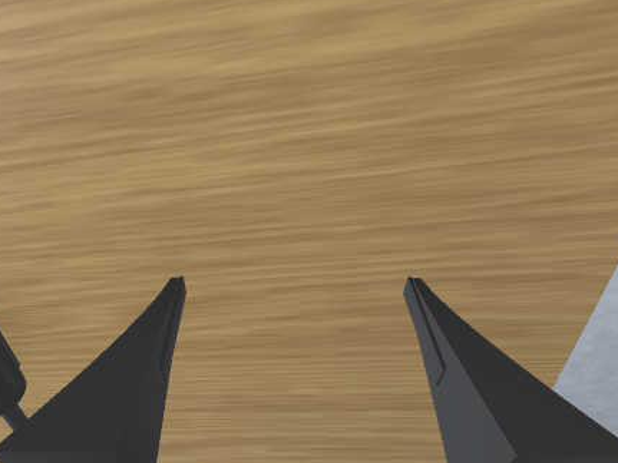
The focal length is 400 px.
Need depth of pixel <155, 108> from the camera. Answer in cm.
9.6
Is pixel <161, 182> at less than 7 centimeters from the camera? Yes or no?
no
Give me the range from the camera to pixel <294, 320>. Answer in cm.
15.4
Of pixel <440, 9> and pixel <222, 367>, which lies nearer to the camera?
pixel <440, 9>
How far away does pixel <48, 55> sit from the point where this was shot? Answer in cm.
8.6
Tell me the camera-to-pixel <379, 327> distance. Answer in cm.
15.7
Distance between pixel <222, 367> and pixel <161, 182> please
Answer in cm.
10.0
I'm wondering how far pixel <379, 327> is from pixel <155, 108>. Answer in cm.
11.2
